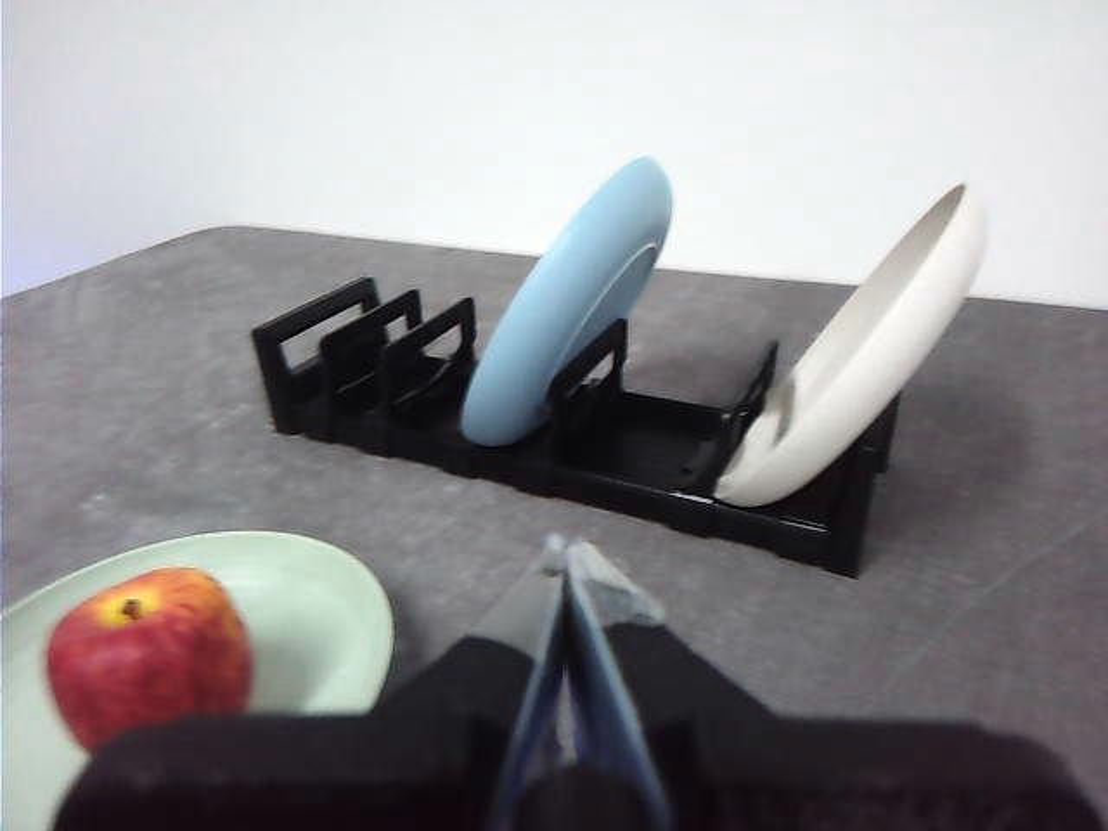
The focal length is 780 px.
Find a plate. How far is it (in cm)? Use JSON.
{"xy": [586, 284], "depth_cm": 38.8}
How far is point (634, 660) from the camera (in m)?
0.09
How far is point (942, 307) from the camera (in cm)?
32.2
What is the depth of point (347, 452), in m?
0.53
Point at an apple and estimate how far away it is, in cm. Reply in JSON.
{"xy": [151, 650], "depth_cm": 28.8}
